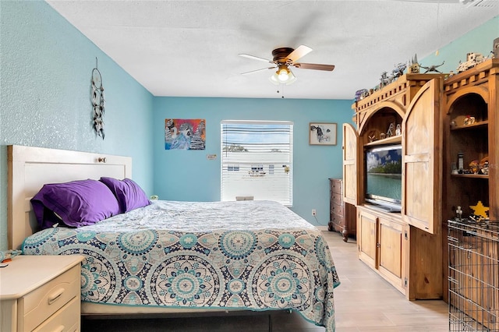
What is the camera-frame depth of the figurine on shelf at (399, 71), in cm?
257.8
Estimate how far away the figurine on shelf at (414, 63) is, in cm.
234.2
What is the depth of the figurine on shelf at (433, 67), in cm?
231.8
